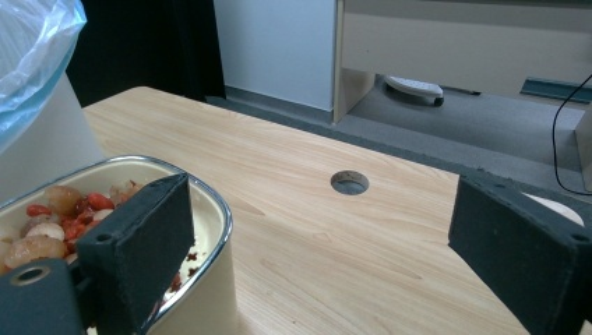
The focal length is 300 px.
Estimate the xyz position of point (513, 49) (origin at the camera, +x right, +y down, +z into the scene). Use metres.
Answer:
(0.814, -0.440, 1.123)

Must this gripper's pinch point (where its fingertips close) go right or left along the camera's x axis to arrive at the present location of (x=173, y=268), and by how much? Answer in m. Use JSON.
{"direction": "left", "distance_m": 0.041}

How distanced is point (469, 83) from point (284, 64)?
92.0 centimetres

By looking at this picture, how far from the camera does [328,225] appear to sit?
33.9 centimetres

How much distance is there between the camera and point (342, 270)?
29.3 cm

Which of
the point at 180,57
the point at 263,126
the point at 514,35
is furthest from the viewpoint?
the point at 180,57

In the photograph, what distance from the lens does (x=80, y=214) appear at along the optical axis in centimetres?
18.4

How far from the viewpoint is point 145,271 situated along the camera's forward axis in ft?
0.222

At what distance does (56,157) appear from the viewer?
29.1 centimetres

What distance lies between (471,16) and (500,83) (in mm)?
292

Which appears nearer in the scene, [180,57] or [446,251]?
[446,251]

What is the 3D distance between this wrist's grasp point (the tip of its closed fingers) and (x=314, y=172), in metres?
0.305

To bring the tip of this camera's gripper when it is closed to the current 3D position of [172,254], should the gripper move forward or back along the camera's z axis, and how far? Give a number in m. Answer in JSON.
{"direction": "back", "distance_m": 0.032}

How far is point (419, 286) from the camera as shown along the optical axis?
27.6 centimetres

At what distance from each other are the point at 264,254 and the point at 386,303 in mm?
123

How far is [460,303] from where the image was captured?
0.861ft

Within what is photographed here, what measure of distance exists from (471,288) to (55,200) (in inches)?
13.17

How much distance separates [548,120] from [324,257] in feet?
6.587

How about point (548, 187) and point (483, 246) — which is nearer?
point (483, 246)

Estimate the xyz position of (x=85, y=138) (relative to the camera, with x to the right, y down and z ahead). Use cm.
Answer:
(-22.4, -3.1, 32.3)

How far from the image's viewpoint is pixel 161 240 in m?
0.075

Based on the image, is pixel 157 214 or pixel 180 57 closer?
pixel 157 214

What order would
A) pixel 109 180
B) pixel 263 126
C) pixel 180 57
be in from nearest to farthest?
pixel 109 180, pixel 263 126, pixel 180 57

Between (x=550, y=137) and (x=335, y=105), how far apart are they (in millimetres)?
1126

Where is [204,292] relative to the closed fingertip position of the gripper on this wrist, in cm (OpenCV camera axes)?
(-5.9, 6.2, 5.4)

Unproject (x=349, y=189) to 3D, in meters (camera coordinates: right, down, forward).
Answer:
(0.070, 0.028, 0.388)

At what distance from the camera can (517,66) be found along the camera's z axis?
1146mm
